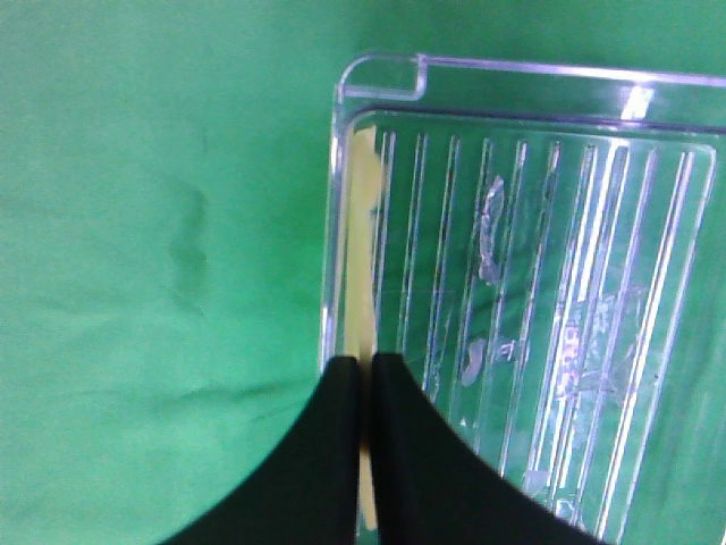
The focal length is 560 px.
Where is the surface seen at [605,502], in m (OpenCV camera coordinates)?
(0.098, 0.102, 0.226)

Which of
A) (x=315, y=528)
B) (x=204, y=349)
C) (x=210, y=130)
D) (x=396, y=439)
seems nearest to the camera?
(x=315, y=528)

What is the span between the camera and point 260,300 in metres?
0.199

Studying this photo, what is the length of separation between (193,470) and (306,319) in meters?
0.077

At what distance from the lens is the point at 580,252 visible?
0.643ft

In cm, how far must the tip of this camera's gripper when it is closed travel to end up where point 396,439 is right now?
3.7

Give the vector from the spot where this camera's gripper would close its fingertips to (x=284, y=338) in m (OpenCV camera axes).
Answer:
(-0.028, 0.001, 0.082)

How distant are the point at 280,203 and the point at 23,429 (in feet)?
0.431

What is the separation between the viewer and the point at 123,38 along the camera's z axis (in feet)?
0.568

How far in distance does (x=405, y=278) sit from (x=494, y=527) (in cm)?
13.7

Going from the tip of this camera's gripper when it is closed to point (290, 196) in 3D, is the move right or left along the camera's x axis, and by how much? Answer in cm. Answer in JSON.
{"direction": "left", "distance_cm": 2.3}

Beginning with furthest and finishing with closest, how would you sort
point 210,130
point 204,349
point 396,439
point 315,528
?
1. point 204,349
2. point 210,130
3. point 396,439
4. point 315,528

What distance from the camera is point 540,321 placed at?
0.667 ft

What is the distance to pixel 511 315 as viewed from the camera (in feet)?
0.663

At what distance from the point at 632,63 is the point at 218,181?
0.138m

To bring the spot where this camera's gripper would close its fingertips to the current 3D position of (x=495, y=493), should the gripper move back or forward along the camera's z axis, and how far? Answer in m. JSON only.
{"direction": "back", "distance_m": 0.052}

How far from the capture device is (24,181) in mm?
185

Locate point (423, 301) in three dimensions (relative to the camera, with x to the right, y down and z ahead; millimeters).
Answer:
(23, 19, 200)

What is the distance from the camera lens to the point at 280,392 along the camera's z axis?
0.209 m

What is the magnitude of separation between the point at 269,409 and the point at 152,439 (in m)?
0.046

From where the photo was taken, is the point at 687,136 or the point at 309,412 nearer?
the point at 309,412

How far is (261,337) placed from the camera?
0.665 ft

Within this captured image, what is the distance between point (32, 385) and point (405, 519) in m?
0.190

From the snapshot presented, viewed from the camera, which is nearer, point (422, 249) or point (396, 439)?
point (396, 439)

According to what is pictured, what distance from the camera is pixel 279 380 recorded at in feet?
0.682

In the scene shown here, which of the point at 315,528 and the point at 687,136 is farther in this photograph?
the point at 687,136

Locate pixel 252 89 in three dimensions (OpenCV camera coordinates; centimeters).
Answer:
(-3.4, -5.0, 17.8)
